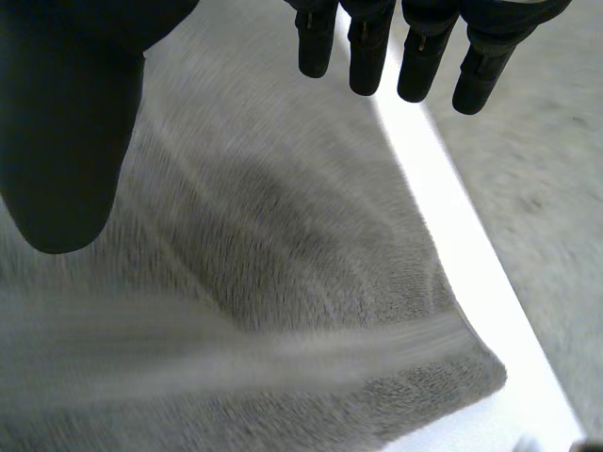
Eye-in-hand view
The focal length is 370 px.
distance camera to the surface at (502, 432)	31.8 centimetres.
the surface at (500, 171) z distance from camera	54.8 centimetres.
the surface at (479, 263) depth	47.4 centimetres.
